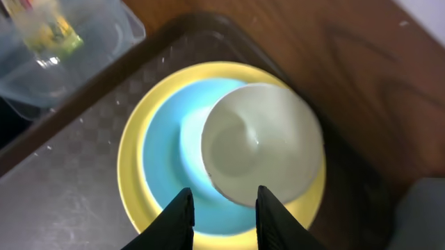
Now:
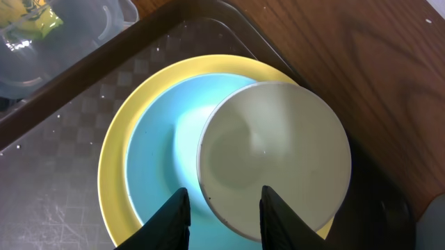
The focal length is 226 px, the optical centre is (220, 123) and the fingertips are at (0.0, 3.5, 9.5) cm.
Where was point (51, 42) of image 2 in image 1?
[73, 58]
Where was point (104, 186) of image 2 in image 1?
[123, 177]
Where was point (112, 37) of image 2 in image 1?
[123, 51]
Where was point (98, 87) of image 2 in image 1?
[113, 95]
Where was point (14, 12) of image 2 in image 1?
[44, 36]
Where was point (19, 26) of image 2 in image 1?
[49, 46]
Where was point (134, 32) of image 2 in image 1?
[143, 47]
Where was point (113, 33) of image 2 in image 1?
[124, 48]
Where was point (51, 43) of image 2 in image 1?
[73, 59]
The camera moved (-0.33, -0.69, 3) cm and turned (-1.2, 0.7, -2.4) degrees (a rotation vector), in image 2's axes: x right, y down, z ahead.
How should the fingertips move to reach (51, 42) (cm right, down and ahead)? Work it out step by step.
Same point in image 1: (73, 58)
Lens distortion: small
Corrected for the turn = (73, 58) rotated by (1.2, -0.7, 2.4) degrees = (71, 46)
Shift in x = 71 - 51 = 20 px
Pixels from centre = 71 - 220 = -149 px
Depth = (focal length × move right - pixels from centre × move ahead) / shift = (226 × (-0.33) - (-149) × 3) / 20 = (-74.58 - (-447)) / 20 = 372.42 / 20 = 18.6 cm
Right of the camera ≈ -14.1 cm
Down from the camera ≈ -6.8 cm
From the fingertips = (right, down, depth) - fingertips = (-14.1, -6.8, 18.6) - (0.0, 3.5, 9.5) = (-14.1, -10.3, 9.1) cm
Would closing now pinch that exact spot? no
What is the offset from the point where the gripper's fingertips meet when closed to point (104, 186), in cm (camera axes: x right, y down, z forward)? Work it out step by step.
Same point in image 1: (123, 177)
Lens distortion: small
Corrected for the turn = (123, 177) rotated by (1.2, -0.7, 2.4) degrees = (118, 168)
Shift in y = 168 - 186 = -18 px
Pixels from centre = 168 - 123 = 45 px
Depth = (focal length × move down - pixels from centre × move ahead) / shift = (226 × (-0.69) - 45 × 3) / (-18) = (-155.94 - 135) / (-18) = -290.94 / (-18) = 16.2 cm
Right of the camera = (x - centre x) × depth / focal length = (104 - 220) × 16.2 / 226 = -8.3 cm
Down from the camera = (y - centre y) × depth / focal length = (186 - 123) × 16.2 / 226 = 4.5 cm
From the fingertips = (right, down, depth) - fingertips = (-8.3, 4.5, 16.2) - (0.0, 3.5, 9.5) = (-8.3, 1.0, 6.7) cm
Would closing now pinch that exact spot? no
